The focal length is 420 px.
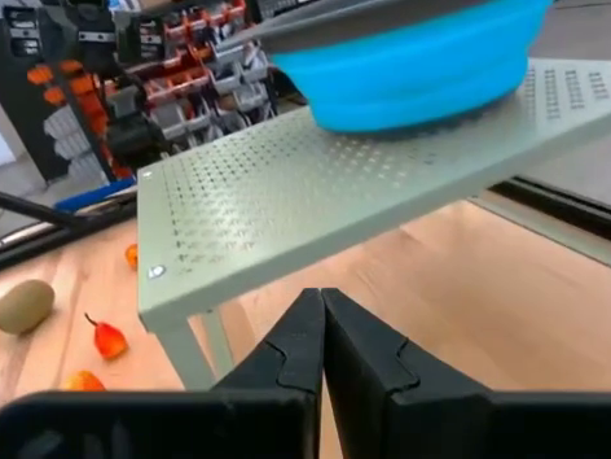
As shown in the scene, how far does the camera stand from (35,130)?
146.29 inches

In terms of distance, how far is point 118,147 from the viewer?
25.16 inches

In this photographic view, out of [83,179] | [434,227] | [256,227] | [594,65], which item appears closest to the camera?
[256,227]

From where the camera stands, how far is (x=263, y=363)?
0.065 metres

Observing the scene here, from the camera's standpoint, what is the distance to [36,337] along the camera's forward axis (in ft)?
1.497

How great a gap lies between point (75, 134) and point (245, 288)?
281.4 cm

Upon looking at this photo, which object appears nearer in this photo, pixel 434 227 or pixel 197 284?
pixel 197 284

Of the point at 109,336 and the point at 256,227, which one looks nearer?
the point at 256,227

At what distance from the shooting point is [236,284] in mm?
182

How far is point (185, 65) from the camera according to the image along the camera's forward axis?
222.7cm

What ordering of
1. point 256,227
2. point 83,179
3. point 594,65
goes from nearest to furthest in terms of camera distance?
point 256,227 → point 594,65 → point 83,179

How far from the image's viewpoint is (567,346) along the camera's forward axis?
28.6cm

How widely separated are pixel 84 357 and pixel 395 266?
1.056 feet

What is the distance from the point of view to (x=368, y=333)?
0.078 m

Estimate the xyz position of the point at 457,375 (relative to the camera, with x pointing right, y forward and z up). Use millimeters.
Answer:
(22, 64, -22)

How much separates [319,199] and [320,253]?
4.0 centimetres

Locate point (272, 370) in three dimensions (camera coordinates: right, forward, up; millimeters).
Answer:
(-5, 63, -21)

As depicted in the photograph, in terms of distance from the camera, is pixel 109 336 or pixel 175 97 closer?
pixel 109 336

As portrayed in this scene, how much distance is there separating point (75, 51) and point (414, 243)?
17.06 inches

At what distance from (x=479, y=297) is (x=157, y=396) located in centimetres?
34.6

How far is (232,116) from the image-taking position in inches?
94.23

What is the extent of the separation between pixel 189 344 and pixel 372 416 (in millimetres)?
140

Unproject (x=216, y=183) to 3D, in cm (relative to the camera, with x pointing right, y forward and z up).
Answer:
(-6.1, 28.4, 3.1)
